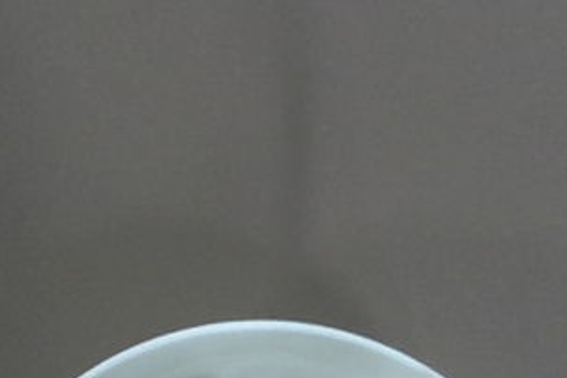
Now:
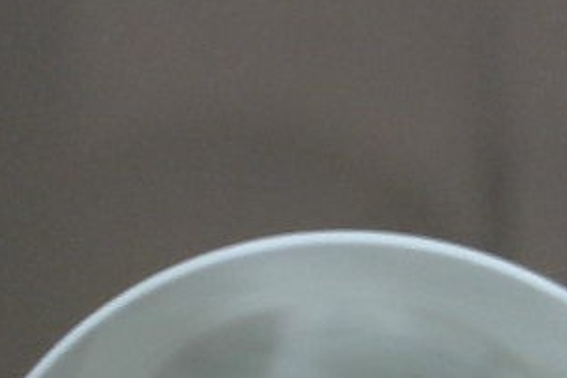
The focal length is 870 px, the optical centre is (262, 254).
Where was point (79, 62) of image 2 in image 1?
[43, 169]
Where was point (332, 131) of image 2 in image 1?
[253, 230]
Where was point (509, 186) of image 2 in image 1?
[396, 276]
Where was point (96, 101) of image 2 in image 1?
[57, 202]
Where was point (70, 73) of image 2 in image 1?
[35, 179]
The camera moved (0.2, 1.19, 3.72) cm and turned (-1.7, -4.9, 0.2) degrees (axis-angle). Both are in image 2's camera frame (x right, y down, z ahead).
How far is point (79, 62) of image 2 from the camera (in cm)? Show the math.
Same point in image 1: (43, 169)
Lens distortion: small
Corrected for the turn = (43, 169) rotated by (1.7, 4.9, -0.2) degrees = (120, 145)
Parallax in y = 145 − 62 = 83 px
Pixels from centre = 145 − 254 = -109 px
Depth = (focal length × move down − pixels from centre × move ahead) / parallax = (870 × 1.19 − (-109) × 3.72) / 83 = (1035.3 − (-405.48)) / 83 = 1440.78 / 83 = 17.4 cm
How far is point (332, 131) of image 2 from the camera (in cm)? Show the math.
Same point in image 1: (253, 230)
Lens distortion: small
Corrected for the turn = (253, 230) rotated by (1.7, 4.9, -0.2) degrees = (327, 204)
Parallax in y = 204 − 131 = 73 px
Pixels from centre = 204 − 254 = -50 px
Depth = (focal length × move down − pixels from centre × move ahead) / parallax = (870 × 1.19 − (-50) × 3.72) / 73 = (1035.3 − (-186)) / 73 = 1221.3 / 73 = 16.7 cm
